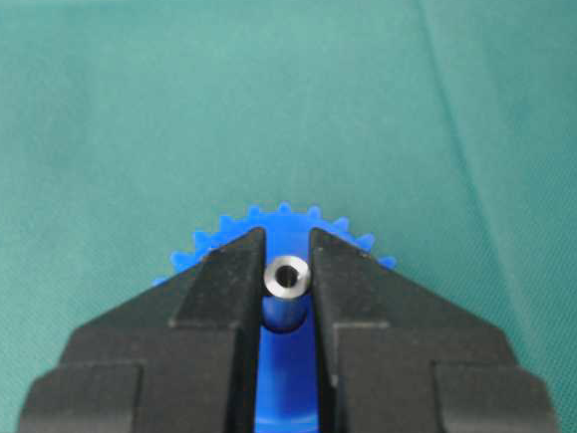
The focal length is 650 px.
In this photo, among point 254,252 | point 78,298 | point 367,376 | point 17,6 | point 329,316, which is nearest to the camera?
point 367,376

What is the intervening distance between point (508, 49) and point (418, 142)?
6.5 cm

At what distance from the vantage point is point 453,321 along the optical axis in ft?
0.318

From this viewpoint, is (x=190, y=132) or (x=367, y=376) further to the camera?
(x=190, y=132)

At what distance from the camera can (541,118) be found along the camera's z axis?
0.261m

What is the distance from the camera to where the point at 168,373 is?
8.3 centimetres

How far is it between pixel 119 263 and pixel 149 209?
2.3cm

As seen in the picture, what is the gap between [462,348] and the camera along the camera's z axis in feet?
0.289

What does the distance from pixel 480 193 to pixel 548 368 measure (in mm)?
68

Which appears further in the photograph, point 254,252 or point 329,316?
point 254,252

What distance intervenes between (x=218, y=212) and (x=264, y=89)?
60 millimetres

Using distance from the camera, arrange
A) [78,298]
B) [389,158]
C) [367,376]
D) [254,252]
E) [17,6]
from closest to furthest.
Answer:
[367,376] → [254,252] → [78,298] → [389,158] → [17,6]

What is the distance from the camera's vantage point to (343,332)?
9.7 centimetres

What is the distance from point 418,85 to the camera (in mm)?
268

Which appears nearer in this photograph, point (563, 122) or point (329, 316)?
point (329, 316)

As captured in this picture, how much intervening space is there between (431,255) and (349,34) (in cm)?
10.8

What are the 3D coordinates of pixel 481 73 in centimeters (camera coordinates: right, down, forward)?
(8.1, -6.0, 27.2)

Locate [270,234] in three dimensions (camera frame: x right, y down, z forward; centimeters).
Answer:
(-0.5, 0.5, 18.7)

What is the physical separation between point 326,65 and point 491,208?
91mm

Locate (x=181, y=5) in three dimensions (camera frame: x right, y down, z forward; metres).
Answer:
(-0.047, -0.093, 0.287)

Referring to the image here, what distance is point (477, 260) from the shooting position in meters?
0.232

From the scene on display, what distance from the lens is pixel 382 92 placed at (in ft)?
0.875

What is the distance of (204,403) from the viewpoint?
81 mm
